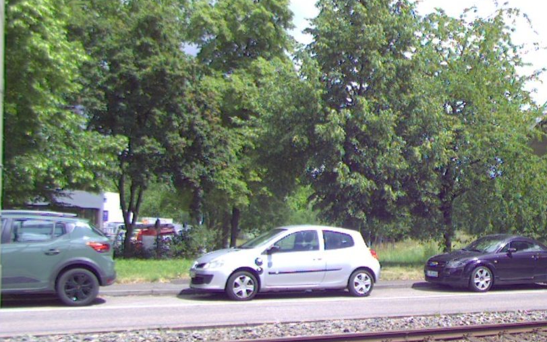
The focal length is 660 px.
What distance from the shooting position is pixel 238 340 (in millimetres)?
7902

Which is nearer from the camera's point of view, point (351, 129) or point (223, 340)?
point (223, 340)

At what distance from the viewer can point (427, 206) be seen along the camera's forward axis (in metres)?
19.5

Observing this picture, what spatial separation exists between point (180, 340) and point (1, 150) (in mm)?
9060

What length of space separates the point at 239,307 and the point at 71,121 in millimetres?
7088

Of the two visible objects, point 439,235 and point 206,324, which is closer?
point 206,324

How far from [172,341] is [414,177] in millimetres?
11996

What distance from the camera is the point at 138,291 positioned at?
46.9ft

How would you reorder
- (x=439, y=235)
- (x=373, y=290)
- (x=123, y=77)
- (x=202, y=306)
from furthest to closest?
(x=123, y=77), (x=439, y=235), (x=373, y=290), (x=202, y=306)

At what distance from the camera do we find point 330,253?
1385cm

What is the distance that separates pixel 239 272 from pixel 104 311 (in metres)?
3.01

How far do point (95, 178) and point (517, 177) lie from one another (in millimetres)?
12071

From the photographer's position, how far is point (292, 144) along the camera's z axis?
20.1 metres

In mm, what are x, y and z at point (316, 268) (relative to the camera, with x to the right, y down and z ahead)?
(880, 1923, 13700)

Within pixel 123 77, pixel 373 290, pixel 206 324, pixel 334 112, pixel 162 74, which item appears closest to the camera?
pixel 206 324

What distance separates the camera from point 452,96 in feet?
72.2

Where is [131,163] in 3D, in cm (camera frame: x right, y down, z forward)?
(-503, -20, 2616)

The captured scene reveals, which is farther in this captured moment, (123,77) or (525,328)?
(123,77)

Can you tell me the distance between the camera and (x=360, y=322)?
9.13m

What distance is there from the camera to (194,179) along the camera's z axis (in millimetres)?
27553

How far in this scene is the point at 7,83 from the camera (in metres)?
16.6

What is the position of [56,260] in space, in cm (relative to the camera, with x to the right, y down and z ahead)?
(-358, 149, 1216)

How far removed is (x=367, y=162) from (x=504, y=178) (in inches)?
203
